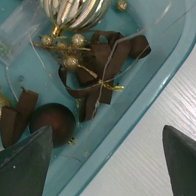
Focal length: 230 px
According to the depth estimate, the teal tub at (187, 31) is 19 centimeters from the camera.
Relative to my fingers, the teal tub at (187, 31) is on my right.
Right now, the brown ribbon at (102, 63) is 11 centimeters from the gripper tips.
